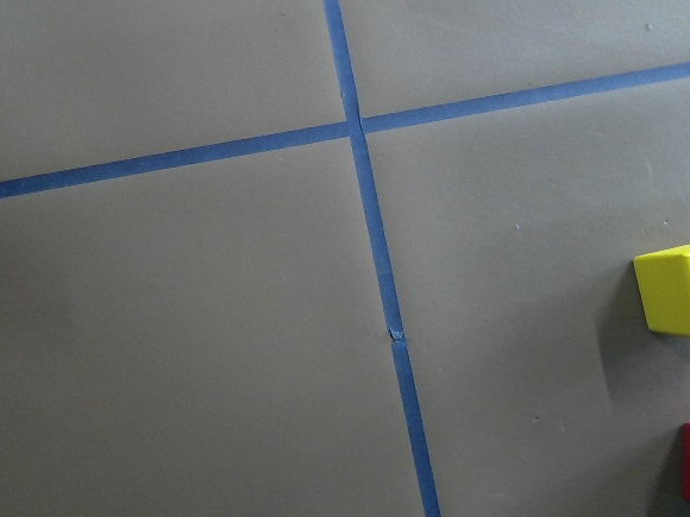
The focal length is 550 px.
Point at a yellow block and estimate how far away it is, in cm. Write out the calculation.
Pixel: (678, 278)
Edge pixels: (676, 247), (676, 333)
Size in the image = 333 - 247 = 86 px
True size: about 5.1 cm
Distance from the camera = focal length * true size / size in the image = 550 * 5.1 / 86 = 32.6 cm
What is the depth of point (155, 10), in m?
0.341
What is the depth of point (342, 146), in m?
0.347
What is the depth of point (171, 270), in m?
0.336
